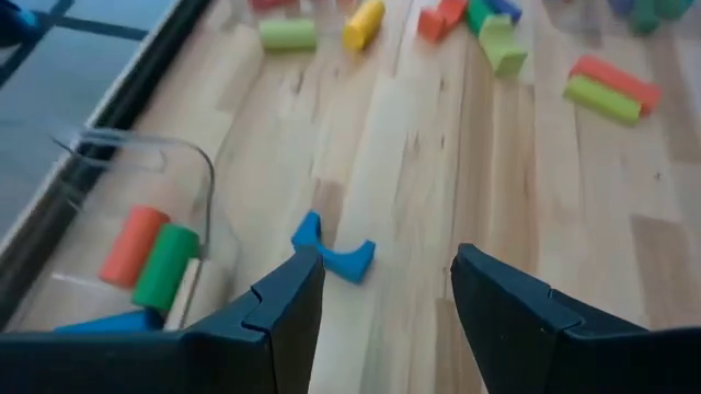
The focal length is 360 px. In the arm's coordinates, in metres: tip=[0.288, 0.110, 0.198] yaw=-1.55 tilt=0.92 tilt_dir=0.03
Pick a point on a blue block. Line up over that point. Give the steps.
Blue block: at (348, 264)
Going straight down, the gripper lands at: (373, 359)
Gap right in the image ≈ -0.017 m
Gap up in the image ≈ 0.061 m
Image right, in the arm's axes = (cos(yaw), sin(yaw)) = (cos(-1.55), sin(-1.55)) = (0.021, -1.000)
Image up, in the arm's axes = (-sin(yaw), cos(yaw)) = (1.000, 0.021)
Move = gap right * image right + gap up * image up = -0.017 * (0.021, -1.000) + 0.061 * (1.000, 0.021) = (0.061, 0.018) m
New position = tip + move = (0.288, 0.110) + (0.061, 0.018) = (0.349, 0.128) m
Distance to move = sqrt(0.061^2 + 0.018^2) = 0.064 m
Lined up already (within 0.02 m)? 0.064 >= 0.02, so no
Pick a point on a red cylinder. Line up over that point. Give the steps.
Red cylinder: at (121, 271)
Going straight down, the gripper lands at: (373, 359)
Gap right in the image ≈ -0.185 m
Gap up in the image ≈ 0.053 m
Image right, in the arm's axes = (cos(yaw), sin(yaw)) = (cos(-1.55), sin(-1.55)) = (0.021, -1.000)
Image up, in the arm's axes = (-sin(yaw), cos(yaw)) = (1.000, 0.021)
Move = gap right * image right + gap up * image up = -0.185 * (0.021, -1.000) + 0.053 * (1.000, 0.021) = (0.049, 0.186) m
New position = tip + move = (0.288, 0.110) + (0.049, 0.186) = (0.337, 0.296) m
Distance to move = sqrt(0.049^2 + 0.186^2) = 0.192 m
Lined up already (within 0.02 m)? 0.192 >= 0.02, so no
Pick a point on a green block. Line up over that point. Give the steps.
Green block: at (585, 91)
Going straight down, the gripper lands at: (373, 359)
Gap right in the image ≈ 0.238 m
Gap up in the image ≈ 0.262 m
Image right, in the arm's axes = (cos(yaw), sin(yaw)) = (cos(-1.55), sin(-1.55)) = (0.021, -1.000)
Image up, in the arm's axes = (-sin(yaw), cos(yaw)) = (1.000, 0.021)
Move = gap right * image right + gap up * image up = 0.238 * (0.021, -1.000) + 0.262 * (1.000, 0.021) = (0.267, -0.232) m
New position = tip + move = (0.288, 0.110) + (0.267, -0.232) = (0.555, -0.122) m
Distance to move = sqrt(0.267^2 + (-0.232)^2) = 0.354 m
Lined up already (within 0.02 m)? 0.354 >= 0.02, so no
